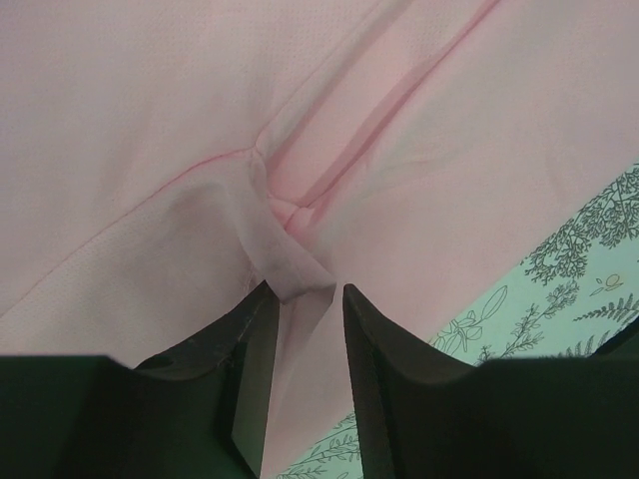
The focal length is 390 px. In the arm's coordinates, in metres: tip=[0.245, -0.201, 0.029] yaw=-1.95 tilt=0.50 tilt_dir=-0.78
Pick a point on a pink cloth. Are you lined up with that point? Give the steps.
Pink cloth: pixel (201, 149)
Spot straight below the gripper: (304, 282)
Gap right in the image ≈ -0.034 m
Gap up in the image ≈ 0.051 m
Image right, in the arm's axes = (cos(yaw), sin(yaw)) = (cos(-1.95), sin(-1.95)) = (-0.370, -0.929)
Image up, in the arm's axes = (-sin(yaw), cos(yaw)) = (0.929, -0.370)
Move = gap right * image right + gap up * image up = -0.034 * (-0.370, -0.929) + 0.051 * (0.929, -0.370) = (0.060, 0.013) m
Target = tip + move = (0.245, -0.201) + (0.060, 0.013) = (0.305, -0.188) m
Distance to move = sqrt(0.060^2 + 0.013^2) = 0.061 m
Lined up (within 0.02 m)? 0.061 >= 0.02, so no
